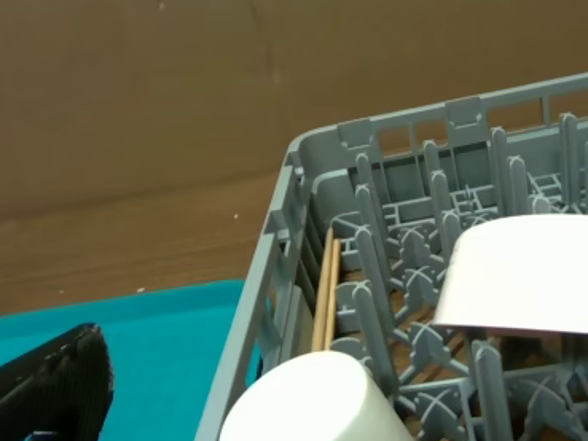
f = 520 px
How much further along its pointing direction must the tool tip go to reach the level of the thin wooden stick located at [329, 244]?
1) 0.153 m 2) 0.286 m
2) 0.286 m
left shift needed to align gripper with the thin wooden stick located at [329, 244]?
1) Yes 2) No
1) Yes
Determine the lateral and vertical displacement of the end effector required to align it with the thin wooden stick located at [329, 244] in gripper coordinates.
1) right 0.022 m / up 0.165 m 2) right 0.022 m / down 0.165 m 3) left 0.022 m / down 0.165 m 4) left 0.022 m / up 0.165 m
3) left 0.022 m / down 0.165 m
